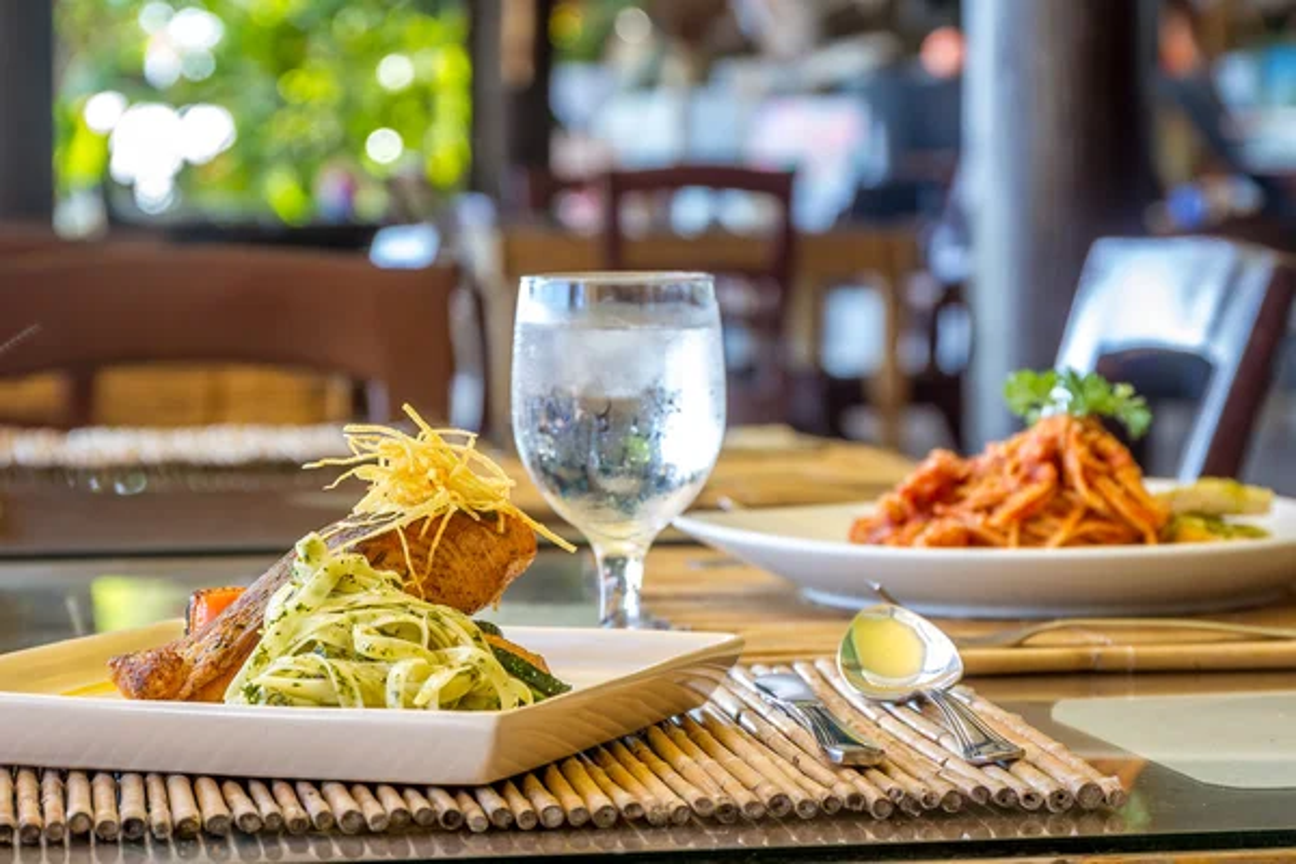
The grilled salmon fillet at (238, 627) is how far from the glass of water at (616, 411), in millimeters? That's roughly 277 mm.
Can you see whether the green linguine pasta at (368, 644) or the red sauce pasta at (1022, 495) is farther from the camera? the red sauce pasta
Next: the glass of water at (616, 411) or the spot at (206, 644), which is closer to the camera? The spot at (206, 644) is nearer.
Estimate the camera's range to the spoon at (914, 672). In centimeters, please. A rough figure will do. 117 cm, roughly.
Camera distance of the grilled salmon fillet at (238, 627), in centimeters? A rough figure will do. I'd estimate 109 cm.
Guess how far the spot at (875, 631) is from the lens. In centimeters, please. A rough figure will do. Close to 119 cm.
